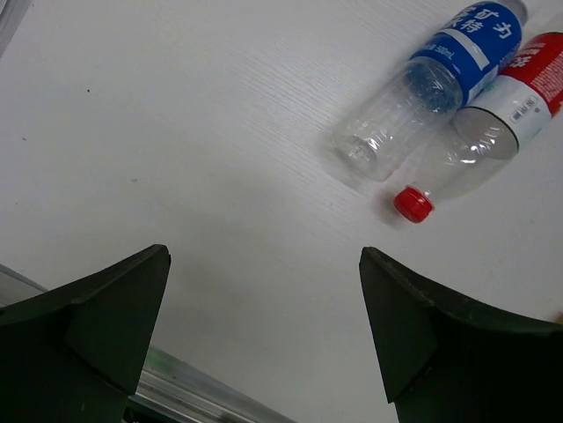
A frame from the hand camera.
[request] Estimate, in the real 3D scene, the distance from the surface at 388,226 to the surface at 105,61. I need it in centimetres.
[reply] 30.9 centimetres
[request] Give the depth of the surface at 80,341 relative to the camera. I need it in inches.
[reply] 3.4 inches
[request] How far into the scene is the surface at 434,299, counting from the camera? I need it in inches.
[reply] 3.4 inches
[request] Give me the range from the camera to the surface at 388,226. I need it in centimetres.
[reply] 34.2 centimetres
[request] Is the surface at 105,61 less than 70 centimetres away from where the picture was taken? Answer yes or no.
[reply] yes
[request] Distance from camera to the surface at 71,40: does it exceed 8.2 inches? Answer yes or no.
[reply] yes
